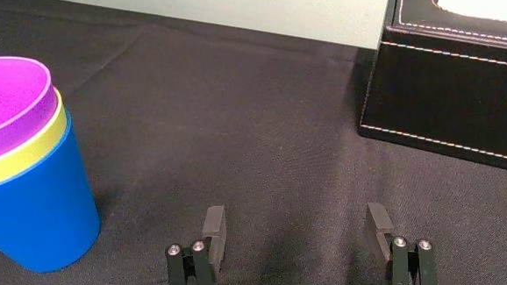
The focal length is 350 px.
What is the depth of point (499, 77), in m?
0.21
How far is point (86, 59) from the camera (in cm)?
36.1
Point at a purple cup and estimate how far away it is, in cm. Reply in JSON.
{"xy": [13, 87], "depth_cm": 16.6}
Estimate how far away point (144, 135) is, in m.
0.28
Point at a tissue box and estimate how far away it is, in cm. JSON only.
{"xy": [460, 86], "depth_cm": 22.7}
